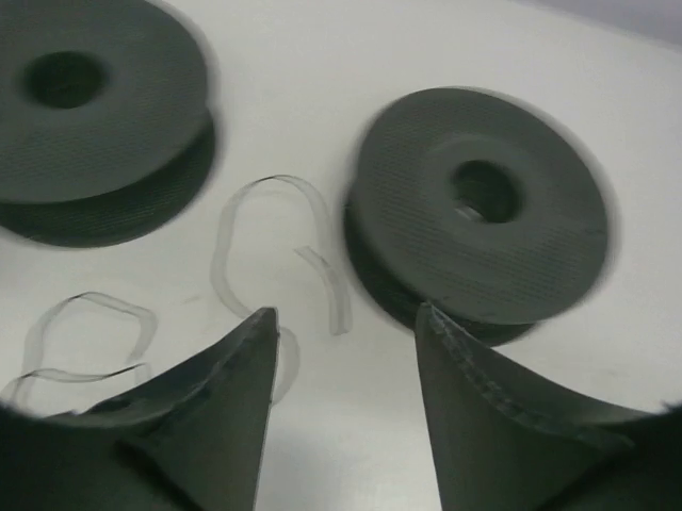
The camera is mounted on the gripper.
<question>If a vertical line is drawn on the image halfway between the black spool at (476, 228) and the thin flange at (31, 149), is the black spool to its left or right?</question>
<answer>Right.</answer>
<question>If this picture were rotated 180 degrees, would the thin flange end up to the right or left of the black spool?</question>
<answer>Right.</answer>
